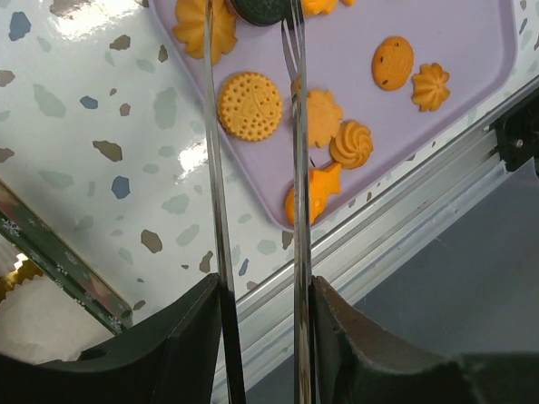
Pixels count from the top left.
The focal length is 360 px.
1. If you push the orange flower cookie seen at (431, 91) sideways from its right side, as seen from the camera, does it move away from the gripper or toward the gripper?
Toward the gripper.
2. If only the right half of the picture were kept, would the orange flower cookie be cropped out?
No.
